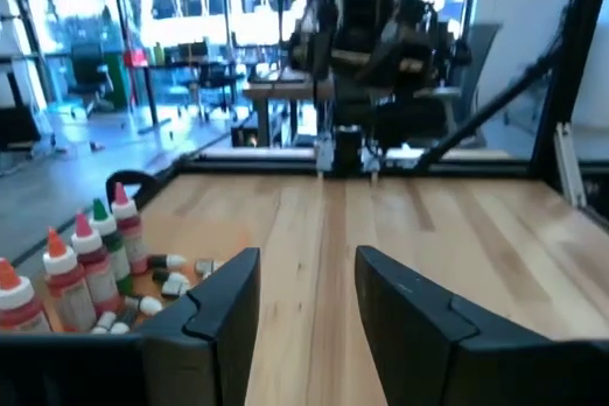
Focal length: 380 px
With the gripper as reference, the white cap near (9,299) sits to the left.
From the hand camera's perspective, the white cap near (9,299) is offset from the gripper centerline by 0.123 metres down.
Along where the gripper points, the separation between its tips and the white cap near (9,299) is 0.160 metres.
